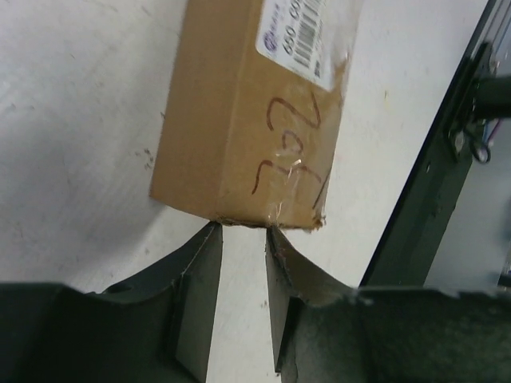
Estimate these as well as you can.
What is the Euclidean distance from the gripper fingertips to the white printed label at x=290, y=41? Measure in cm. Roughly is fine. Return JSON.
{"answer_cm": 9}
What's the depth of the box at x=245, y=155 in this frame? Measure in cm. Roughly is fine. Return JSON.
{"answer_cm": 13}
